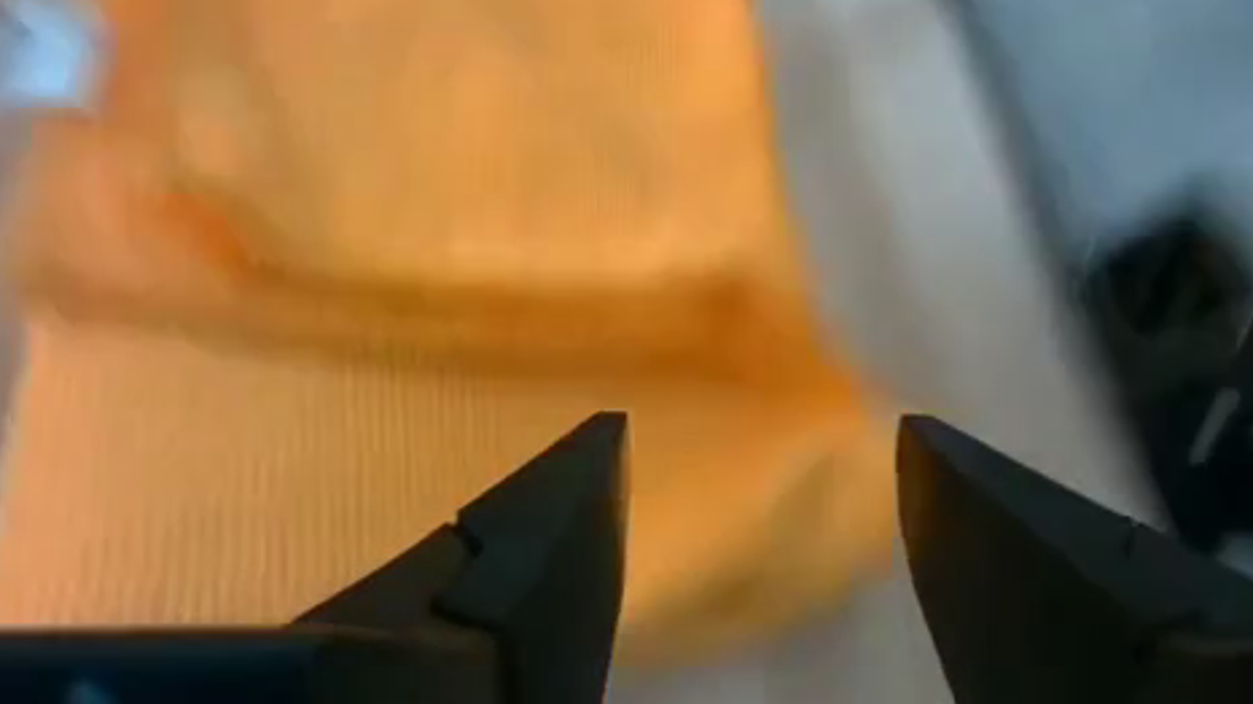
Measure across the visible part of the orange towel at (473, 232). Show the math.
Actual size ≈ 15.2 cm
Opposite edges: (13, 206), (794, 251)
Size in pixels = √((794 − 13)² + (251 − 206)²) = 782 px
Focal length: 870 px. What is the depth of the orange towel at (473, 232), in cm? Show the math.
Depth = focal length × actual size / size in pixels = 870 × 15.2 / 782 = 16.9 cm
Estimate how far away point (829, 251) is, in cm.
23.2
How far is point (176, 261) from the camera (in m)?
0.135
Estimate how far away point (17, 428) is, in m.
0.116
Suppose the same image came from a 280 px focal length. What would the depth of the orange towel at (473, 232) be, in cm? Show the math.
Depth = focal length × actual size / size in pixels = 280 × 15.2 / 782 = 5.4 cm
